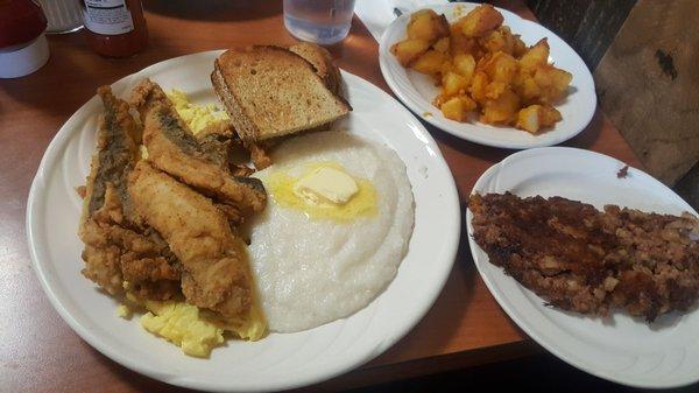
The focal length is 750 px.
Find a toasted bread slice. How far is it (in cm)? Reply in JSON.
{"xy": [273, 92], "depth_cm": 53.8}
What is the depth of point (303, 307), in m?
0.436
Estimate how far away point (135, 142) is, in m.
0.495
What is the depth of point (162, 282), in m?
0.427
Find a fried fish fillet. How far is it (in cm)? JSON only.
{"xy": [118, 217], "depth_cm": 43.3}
